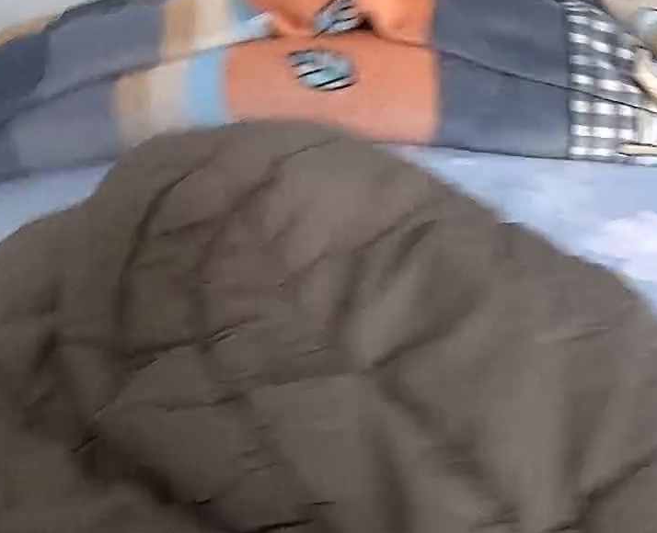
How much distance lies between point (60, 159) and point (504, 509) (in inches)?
19.42

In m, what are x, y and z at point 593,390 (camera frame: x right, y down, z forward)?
(0.082, 0.033, 0.158)

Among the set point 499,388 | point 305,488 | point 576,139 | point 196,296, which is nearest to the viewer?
point 305,488

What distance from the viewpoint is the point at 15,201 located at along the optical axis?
0.474 metres

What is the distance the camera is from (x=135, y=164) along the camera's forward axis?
0.217 metres

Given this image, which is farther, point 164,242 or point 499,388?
point 164,242

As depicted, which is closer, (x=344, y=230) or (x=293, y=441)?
(x=293, y=441)

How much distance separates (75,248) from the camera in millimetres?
201

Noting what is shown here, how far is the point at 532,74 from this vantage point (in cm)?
43.7

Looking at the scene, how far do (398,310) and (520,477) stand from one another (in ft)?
0.217

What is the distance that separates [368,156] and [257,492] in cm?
14.1

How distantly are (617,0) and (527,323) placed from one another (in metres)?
0.445

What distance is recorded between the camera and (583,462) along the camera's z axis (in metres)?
0.142

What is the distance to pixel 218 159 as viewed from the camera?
0.211 metres

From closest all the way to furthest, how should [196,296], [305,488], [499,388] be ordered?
1. [305,488]
2. [499,388]
3. [196,296]

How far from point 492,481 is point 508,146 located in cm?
38.0

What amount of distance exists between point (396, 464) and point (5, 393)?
12.8 cm

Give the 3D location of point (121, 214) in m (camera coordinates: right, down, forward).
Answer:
(-0.076, -0.022, 0.202)

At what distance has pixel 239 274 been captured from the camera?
0.191 m

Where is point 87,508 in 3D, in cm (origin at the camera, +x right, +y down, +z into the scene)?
(-6.5, 6.4, 13.4)

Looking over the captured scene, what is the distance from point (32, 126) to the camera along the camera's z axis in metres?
0.470

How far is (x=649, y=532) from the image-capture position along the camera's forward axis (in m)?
0.124

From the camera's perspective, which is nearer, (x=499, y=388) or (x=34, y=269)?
(x=499, y=388)
